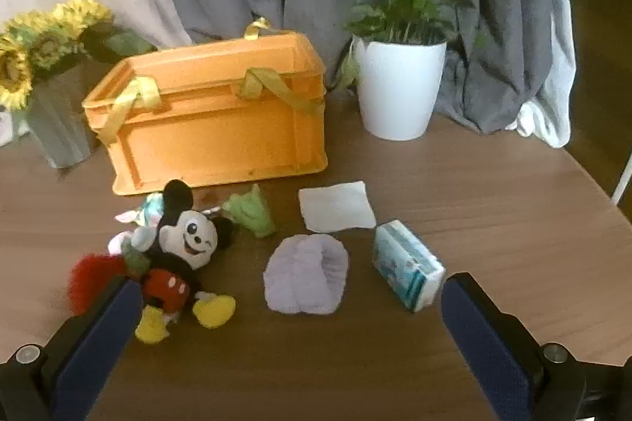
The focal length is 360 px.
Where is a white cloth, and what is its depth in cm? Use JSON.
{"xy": [336, 206], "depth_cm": 41.4}
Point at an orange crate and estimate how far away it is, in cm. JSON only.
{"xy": [221, 129], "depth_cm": 42.2}
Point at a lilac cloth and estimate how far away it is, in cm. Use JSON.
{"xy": [306, 276], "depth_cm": 28.0}
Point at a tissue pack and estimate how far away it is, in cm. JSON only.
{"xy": [407, 273], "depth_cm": 28.6}
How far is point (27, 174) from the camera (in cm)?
52.5
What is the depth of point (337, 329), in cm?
28.8
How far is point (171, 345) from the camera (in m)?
0.279
